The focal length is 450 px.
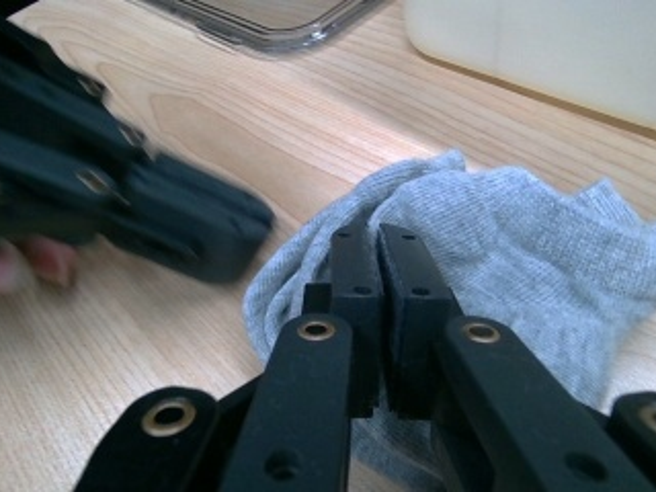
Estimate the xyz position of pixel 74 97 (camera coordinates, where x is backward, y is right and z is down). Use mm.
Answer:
(-127, -72, -42)

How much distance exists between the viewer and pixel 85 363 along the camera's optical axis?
136 millimetres

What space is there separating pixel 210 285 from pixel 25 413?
0.063 metres

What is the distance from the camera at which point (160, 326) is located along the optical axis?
0.139m

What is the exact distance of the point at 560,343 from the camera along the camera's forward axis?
9.0cm

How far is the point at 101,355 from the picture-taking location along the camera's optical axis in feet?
0.450

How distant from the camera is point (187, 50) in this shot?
0.239m

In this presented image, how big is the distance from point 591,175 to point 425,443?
10.7cm

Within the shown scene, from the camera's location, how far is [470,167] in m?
0.153

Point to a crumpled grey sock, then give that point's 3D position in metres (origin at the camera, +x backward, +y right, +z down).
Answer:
(540, 255), at (-0.097, 0.047, 0.002)

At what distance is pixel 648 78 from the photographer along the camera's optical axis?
131 millimetres

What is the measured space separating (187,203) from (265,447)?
8.6 cm

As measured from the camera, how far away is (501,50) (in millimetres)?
160

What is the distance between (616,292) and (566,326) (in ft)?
0.042

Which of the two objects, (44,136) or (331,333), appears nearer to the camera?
(331,333)

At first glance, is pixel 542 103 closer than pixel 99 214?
No

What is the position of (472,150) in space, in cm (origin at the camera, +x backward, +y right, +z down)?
(-15.7, 5.2, -3.4)

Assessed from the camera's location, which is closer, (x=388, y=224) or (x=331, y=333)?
(x=331, y=333)
